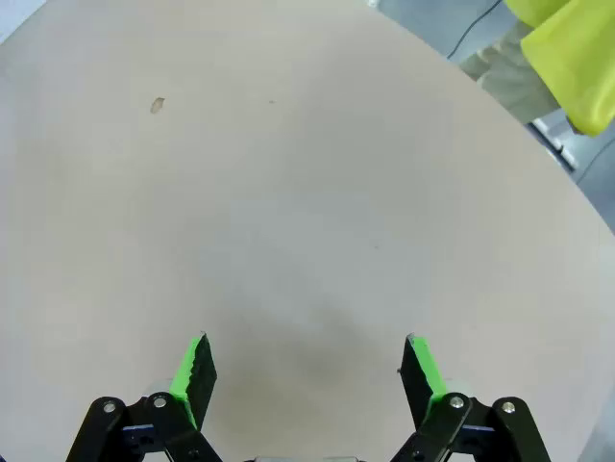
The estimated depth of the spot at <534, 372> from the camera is 0.273 meters.
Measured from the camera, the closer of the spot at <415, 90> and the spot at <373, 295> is the spot at <373, 295>.
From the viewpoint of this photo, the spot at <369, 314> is 0.258 meters away.
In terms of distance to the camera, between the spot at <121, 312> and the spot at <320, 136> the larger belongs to the spot at <320, 136>.
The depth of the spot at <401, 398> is 0.250 meters.
